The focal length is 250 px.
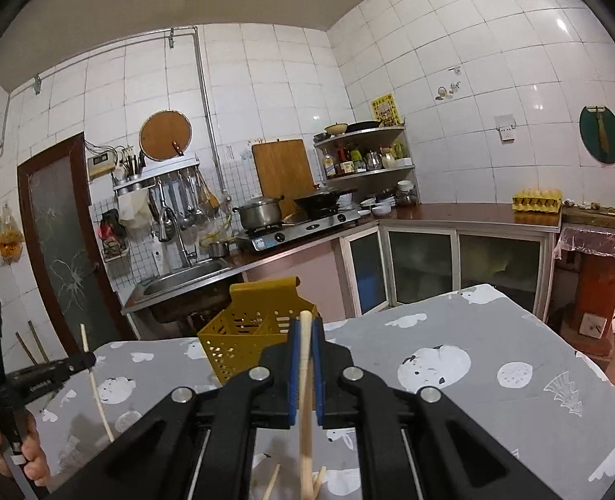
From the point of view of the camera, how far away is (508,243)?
0.888m

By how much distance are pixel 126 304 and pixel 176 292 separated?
0.285 m

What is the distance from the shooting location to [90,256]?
1192mm

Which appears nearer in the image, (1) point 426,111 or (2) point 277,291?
(2) point 277,291

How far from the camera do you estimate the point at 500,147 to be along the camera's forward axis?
1.142 meters

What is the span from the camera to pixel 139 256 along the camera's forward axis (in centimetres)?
137.8

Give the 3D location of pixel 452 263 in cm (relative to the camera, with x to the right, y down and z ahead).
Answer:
(76.6, 6.3, 117.7)

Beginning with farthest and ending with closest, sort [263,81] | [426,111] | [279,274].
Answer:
[263,81] → [426,111] → [279,274]

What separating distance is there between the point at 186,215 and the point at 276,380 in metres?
1.583

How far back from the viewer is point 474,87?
3.649 ft

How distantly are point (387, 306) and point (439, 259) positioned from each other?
1.860 feet

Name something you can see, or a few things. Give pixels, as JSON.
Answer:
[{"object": "chopstick", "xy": [305, 358]}]

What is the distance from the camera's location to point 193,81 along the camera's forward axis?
1.411 meters

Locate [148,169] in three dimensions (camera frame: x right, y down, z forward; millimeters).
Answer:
(-1003, -518, 1310)

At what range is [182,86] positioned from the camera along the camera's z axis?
1.380 metres

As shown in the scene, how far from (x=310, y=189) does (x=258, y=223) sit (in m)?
0.708

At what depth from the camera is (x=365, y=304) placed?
63.01 inches

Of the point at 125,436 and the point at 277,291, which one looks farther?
the point at 277,291
